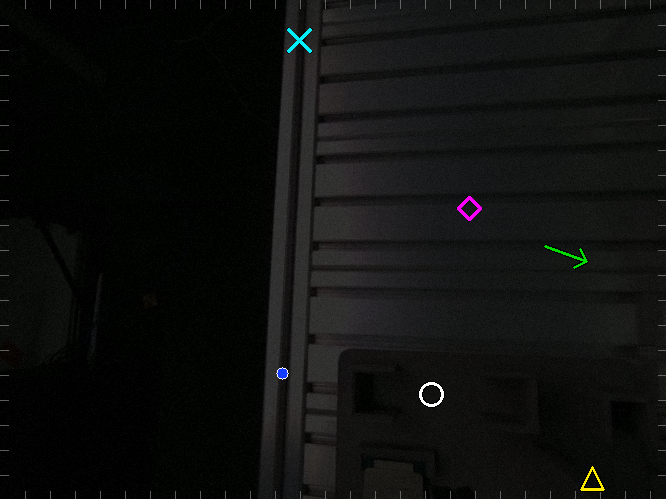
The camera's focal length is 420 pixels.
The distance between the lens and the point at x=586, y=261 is 32.6 cm.
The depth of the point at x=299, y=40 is 37.3 cm.
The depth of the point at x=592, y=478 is 30.7 cm.
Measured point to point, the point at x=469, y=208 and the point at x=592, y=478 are 22.3 cm apart.
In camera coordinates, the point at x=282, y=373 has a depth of 34.2 cm.
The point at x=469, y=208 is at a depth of 34.0 cm.
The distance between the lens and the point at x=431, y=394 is 32.2 cm.
